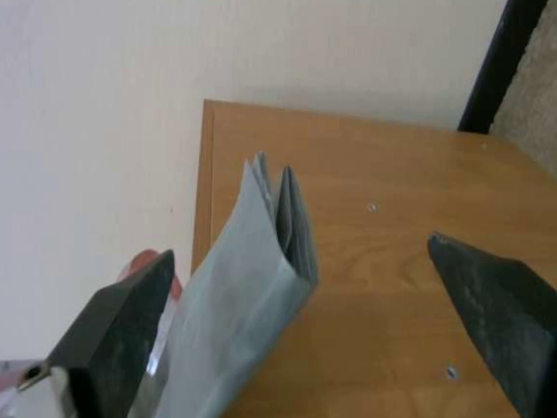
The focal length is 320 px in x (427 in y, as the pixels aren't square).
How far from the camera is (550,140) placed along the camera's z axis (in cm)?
42.9

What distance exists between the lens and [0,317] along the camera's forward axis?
1.669ft

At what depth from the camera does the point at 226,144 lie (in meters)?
0.344

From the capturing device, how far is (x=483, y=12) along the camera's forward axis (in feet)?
1.447

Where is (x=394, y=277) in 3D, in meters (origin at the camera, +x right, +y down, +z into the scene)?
(0.091, 0.040, 0.247)

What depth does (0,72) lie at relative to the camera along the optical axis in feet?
1.189

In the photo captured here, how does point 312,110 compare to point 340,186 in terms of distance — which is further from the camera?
point 312,110

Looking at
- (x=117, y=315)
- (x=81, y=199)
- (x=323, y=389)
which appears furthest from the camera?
(x=81, y=199)

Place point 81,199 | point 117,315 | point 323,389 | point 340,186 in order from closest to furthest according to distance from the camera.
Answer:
point 117,315 < point 323,389 < point 340,186 < point 81,199

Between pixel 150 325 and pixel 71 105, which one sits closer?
pixel 150 325

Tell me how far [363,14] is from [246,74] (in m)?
0.161

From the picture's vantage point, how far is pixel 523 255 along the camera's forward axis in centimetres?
29.8

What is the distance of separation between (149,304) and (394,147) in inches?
14.70

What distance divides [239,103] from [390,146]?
0.201 meters

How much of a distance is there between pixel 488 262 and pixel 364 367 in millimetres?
110

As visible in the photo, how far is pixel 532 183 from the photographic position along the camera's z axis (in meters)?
0.408

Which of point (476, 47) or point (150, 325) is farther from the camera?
point (476, 47)

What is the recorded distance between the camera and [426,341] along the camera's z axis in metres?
0.210

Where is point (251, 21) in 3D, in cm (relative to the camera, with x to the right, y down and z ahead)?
(-3.3, -17.0, 38.8)

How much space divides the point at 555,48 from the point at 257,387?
521 mm

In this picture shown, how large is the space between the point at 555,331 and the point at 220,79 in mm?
393

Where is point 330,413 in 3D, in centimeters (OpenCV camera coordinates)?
(2.8, 8.2, 16.7)

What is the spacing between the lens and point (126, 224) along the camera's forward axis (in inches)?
18.75
